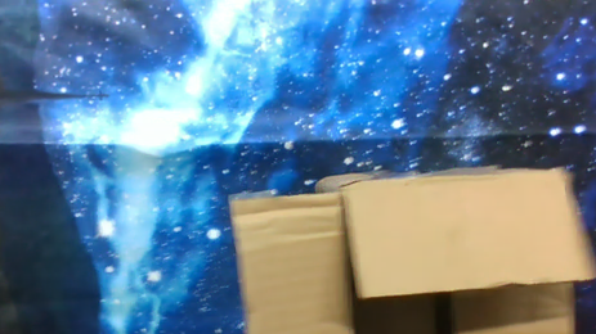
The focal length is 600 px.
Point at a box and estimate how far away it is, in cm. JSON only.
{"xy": [377, 256], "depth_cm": 27.1}
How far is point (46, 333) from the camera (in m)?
0.43
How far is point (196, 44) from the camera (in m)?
0.41
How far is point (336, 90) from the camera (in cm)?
41.7
